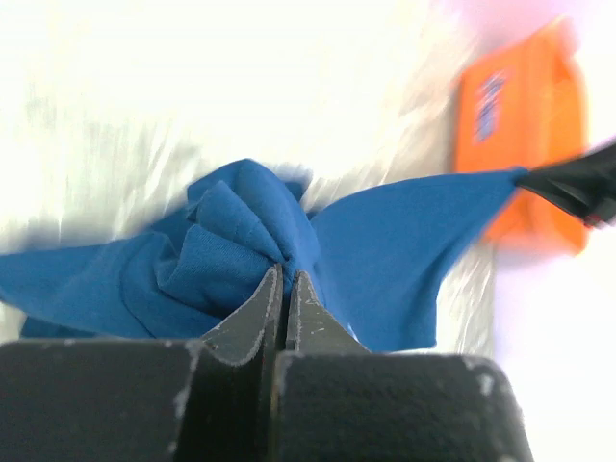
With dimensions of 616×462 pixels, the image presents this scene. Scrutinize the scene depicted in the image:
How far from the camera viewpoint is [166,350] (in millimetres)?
33

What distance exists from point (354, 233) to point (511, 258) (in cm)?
63.2

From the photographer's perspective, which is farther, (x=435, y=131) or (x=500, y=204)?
(x=435, y=131)

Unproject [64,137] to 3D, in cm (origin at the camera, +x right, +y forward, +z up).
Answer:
(-21.0, 32.4, 8.4)

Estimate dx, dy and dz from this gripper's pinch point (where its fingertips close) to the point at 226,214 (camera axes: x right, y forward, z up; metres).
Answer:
(-0.030, 0.019, 0.026)

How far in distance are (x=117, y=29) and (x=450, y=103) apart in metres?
0.62

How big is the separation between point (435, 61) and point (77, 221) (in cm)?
68.3

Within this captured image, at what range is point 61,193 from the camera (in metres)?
0.32

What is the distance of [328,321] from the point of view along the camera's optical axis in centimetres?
9.2

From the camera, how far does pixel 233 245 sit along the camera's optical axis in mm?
164

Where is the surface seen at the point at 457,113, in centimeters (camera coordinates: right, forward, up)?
(31.0, 76.9, 24.7)

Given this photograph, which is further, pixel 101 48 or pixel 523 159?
pixel 523 159

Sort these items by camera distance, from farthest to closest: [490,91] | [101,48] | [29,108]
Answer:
[490,91], [101,48], [29,108]

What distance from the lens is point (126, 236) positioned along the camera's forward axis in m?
0.35

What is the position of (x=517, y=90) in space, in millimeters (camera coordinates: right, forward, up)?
(348, 616, 236)

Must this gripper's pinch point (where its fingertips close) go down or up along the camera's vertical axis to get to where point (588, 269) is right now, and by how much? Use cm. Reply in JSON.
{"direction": "down", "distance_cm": 5.1}

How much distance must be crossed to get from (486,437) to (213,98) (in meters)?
0.44

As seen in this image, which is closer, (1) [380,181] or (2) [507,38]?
(1) [380,181]

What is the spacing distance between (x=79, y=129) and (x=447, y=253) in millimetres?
395

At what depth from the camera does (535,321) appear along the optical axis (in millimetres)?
779

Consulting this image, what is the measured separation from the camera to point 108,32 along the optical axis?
350 millimetres

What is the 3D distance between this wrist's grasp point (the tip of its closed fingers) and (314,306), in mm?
47

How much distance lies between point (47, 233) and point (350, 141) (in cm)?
39.7

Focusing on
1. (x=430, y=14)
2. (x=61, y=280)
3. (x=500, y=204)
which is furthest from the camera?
(x=430, y=14)

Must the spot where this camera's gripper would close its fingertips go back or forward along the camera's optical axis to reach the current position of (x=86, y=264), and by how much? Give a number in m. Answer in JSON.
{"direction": "forward", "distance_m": 0.147}

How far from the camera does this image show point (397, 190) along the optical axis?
1.281ft

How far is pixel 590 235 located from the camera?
0.73 m
